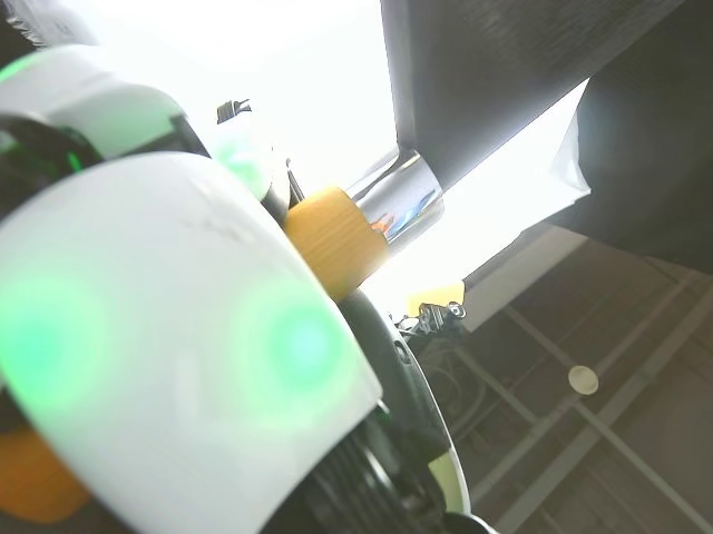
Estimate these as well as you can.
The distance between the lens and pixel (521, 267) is 227.1cm.
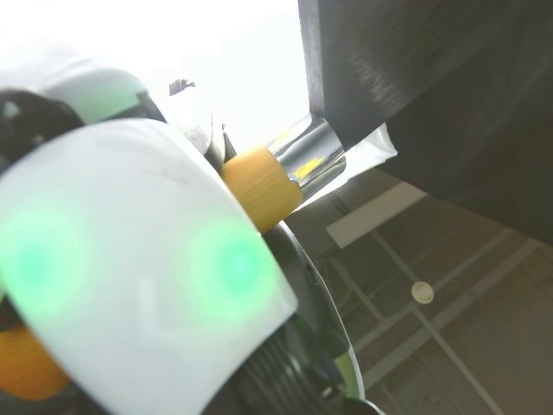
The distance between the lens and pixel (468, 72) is 66.1cm.
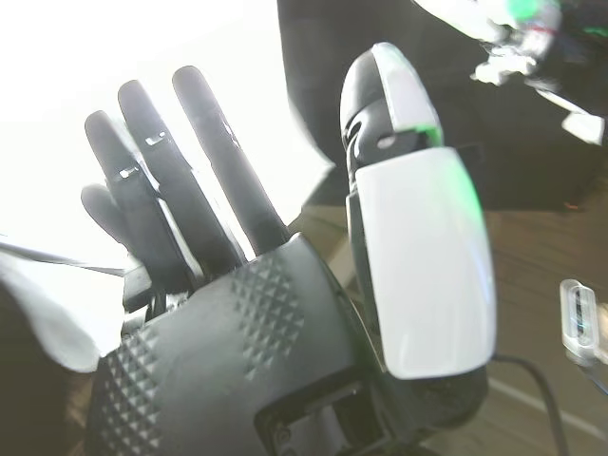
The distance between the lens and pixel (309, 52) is 73.3cm.
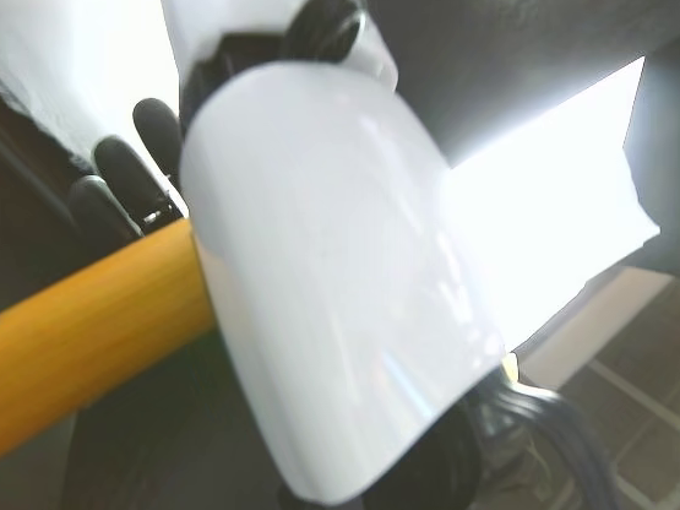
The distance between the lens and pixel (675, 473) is 177.1cm.
